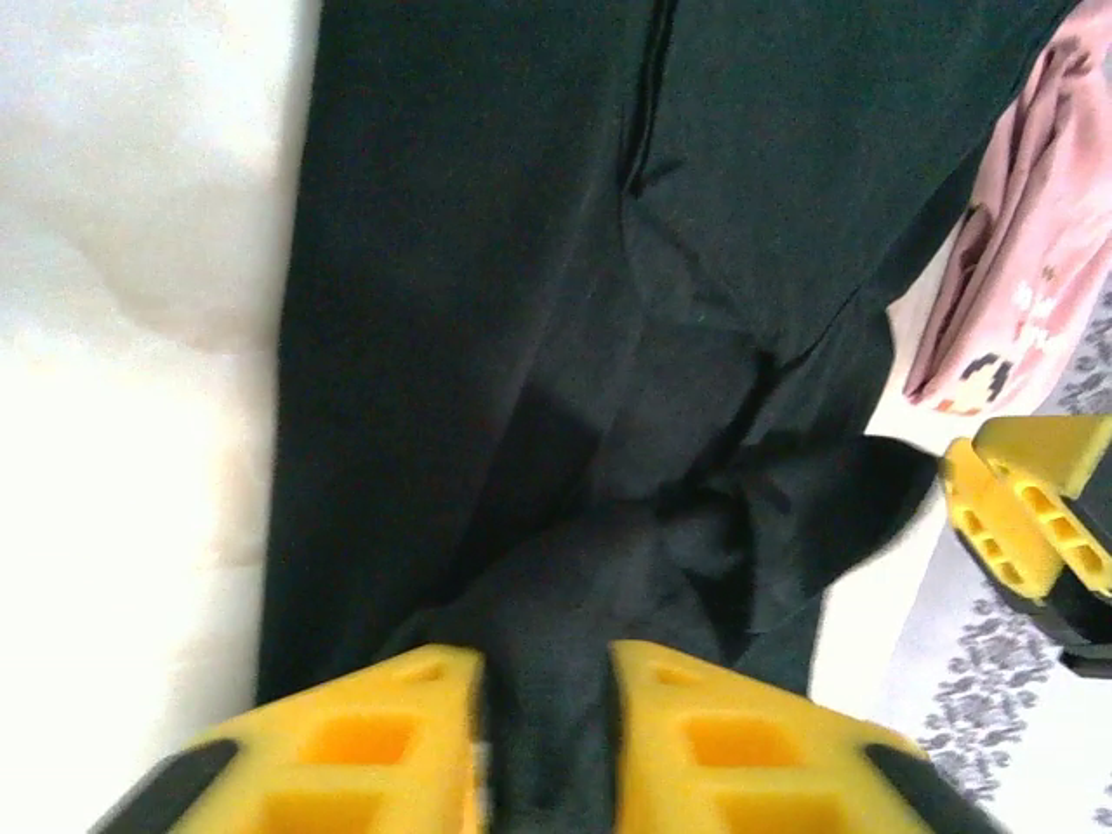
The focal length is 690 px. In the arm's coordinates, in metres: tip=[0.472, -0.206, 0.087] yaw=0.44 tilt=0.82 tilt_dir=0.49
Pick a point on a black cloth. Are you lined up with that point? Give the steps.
Black cloth: at (608, 238)
Where the gripper would land if lowered straight down: (317, 509)
Error right in the picture ≈ 0.079 m
Error up in the picture ≈ 0.043 m
Picture right, in the arm's axes = (cos(yaw), sin(yaw)) = (cos(0.44), sin(0.44)) = (0.905, 0.426)
Picture up, in the arm's axes = (-sin(yaw), cos(yaw)) = (-0.426, 0.905)
Move = error right × picture right + error up × picture up = 0.079 × (0.905, 0.426) + 0.043 × (-0.426, 0.905) = (0.053, 0.073) m
Target = tip + move = (0.472, -0.206) + (0.053, 0.073) = (0.525, -0.133) m
Length of the move = √(0.053² + 0.073²) = 0.090 m
Lined up (within 0.02 m)? 0.090 ≥ 0.02, so no
